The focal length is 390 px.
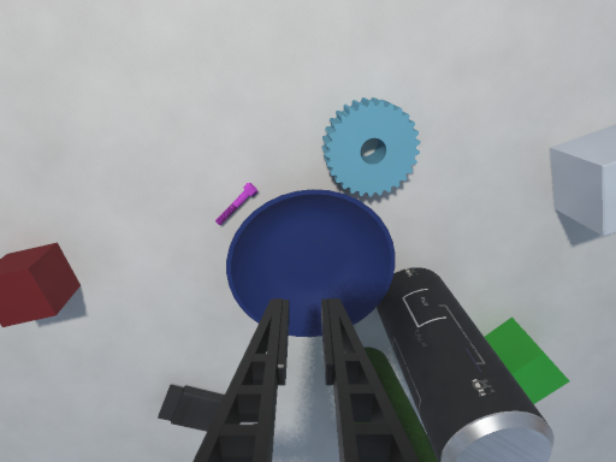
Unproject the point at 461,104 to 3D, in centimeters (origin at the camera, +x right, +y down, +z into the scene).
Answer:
(9.4, -7.8, 24.1)

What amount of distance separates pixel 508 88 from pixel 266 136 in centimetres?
15.1

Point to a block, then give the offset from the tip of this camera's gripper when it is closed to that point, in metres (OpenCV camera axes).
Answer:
[35,284], offset (-0.160, 0.005, 0.095)

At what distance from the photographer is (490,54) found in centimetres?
23.1

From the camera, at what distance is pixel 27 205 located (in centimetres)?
24.6

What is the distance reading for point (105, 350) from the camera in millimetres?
297

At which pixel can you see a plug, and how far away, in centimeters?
(190, 407), 31.5 centimeters

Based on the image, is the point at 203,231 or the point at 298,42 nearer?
the point at 298,42

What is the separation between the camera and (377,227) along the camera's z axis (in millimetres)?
248

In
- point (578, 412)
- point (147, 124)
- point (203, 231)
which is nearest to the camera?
point (147, 124)

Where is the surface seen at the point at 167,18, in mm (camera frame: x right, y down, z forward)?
(-75, -114, 210)

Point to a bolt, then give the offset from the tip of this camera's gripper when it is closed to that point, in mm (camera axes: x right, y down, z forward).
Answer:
(237, 202), offset (-44, -45, 114)

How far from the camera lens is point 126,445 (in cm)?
34.1

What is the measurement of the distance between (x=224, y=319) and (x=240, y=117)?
14.9cm

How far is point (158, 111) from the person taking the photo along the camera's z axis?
0.229m

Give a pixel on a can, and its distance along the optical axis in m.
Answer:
(458, 377), 0.192 m

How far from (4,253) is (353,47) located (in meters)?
0.257

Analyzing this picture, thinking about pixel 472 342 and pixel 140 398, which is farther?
pixel 140 398

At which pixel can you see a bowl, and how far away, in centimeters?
(311, 258), 27.3 centimeters

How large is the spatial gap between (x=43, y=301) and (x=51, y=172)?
7.8 centimetres

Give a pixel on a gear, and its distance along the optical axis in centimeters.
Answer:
[386,153], 22.9 centimeters

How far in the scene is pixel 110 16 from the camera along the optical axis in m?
0.207

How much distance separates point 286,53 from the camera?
0.222 m
